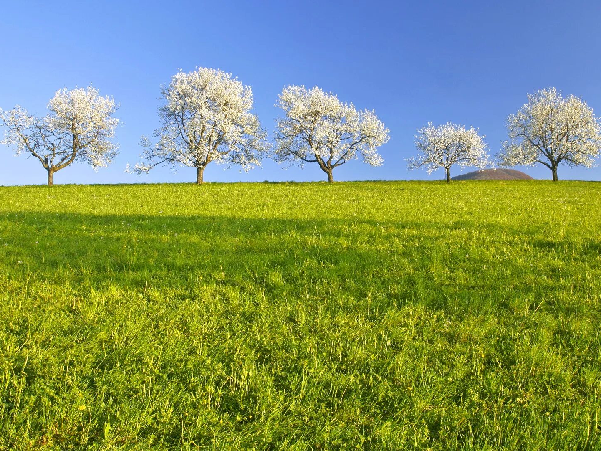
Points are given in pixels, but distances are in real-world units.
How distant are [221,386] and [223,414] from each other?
1.15 feet

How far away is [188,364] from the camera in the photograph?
3743 mm

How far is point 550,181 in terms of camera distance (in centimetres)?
4878

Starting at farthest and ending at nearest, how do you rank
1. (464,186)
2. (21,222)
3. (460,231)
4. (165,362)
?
(464,186), (21,222), (460,231), (165,362)

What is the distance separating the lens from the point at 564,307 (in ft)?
16.7

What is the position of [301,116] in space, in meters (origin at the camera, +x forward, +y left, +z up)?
(47.86, -0.22, 14.31)

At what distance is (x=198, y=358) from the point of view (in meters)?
3.87

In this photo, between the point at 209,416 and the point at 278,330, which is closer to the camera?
the point at 209,416

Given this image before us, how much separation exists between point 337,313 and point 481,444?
248cm

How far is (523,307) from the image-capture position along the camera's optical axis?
5059 millimetres

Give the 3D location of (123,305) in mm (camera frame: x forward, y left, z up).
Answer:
(5437, 2494, -1145)

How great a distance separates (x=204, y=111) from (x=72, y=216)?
28.2m

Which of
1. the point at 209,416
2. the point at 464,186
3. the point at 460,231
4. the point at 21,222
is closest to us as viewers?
the point at 209,416

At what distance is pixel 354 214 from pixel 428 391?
11.2 m

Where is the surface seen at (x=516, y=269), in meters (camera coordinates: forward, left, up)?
(6.78, -4.24, -0.85)

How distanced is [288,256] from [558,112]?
61.3 meters

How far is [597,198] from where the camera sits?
71.8 ft

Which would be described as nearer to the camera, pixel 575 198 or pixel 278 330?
pixel 278 330

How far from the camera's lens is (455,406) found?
10.1ft

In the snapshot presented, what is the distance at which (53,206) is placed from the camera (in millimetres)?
19332

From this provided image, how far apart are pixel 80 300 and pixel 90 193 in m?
25.9

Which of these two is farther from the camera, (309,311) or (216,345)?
(309,311)

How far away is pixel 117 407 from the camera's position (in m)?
3.18
